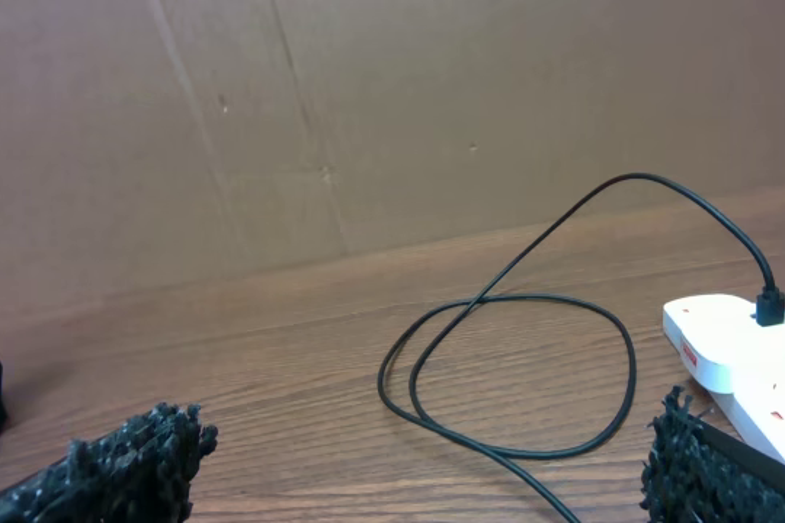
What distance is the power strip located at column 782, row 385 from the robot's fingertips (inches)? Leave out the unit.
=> 11.0
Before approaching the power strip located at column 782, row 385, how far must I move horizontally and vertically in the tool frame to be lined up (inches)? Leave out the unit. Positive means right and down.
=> [8.2, 4.4]
